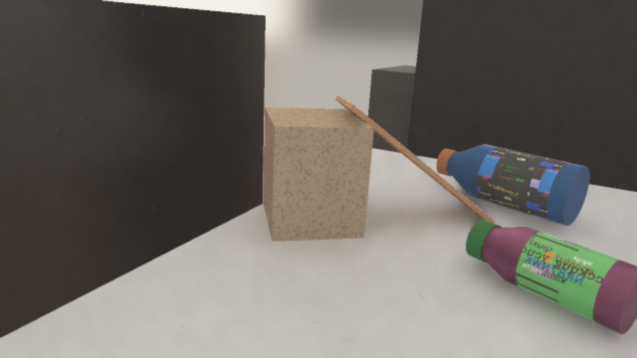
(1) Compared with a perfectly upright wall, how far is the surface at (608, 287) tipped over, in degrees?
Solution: 31
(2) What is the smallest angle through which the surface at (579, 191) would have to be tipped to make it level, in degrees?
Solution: 90
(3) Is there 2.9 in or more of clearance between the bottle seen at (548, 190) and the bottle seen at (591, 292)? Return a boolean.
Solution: True
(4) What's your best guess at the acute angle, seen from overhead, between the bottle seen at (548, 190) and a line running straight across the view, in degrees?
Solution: 47
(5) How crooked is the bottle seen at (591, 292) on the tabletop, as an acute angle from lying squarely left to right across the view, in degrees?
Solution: 51
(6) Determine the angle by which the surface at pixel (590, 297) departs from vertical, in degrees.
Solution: 3
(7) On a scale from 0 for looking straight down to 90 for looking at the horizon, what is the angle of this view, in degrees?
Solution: 73
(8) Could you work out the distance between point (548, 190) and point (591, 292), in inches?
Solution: 6.8
